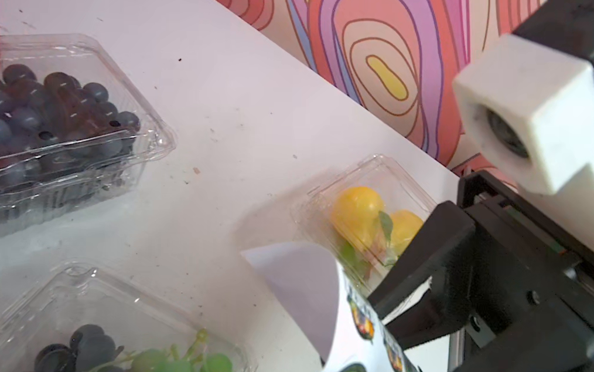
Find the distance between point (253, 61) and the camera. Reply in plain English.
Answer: Point (253, 61) sits about 597 millimetres away.
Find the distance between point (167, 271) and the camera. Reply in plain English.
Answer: Point (167, 271) sits about 344 millimetres away.
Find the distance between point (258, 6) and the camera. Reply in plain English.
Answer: Point (258, 6) sits about 709 millimetres away.
